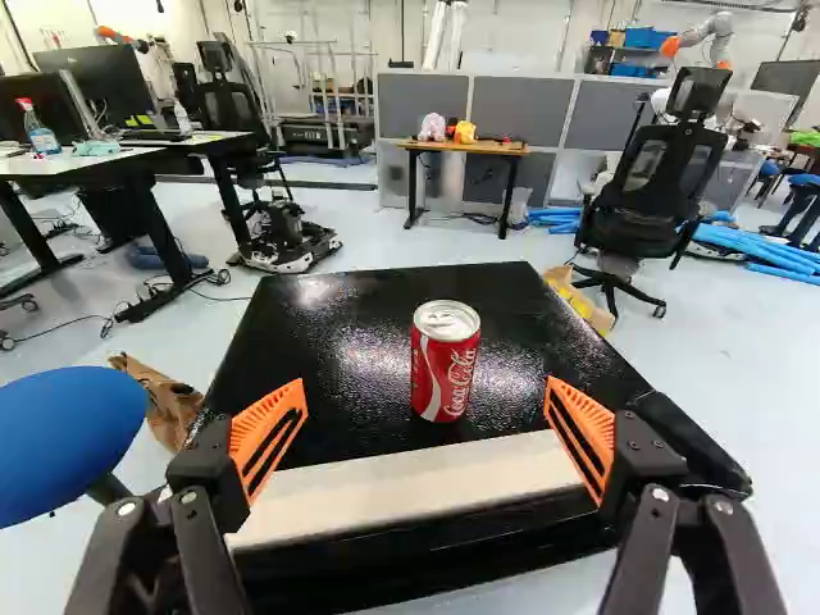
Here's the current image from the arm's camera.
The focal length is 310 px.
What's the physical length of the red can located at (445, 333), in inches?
About 4.4 inches, I think.

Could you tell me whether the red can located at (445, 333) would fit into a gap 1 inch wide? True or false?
false

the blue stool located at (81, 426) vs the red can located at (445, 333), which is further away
The blue stool.

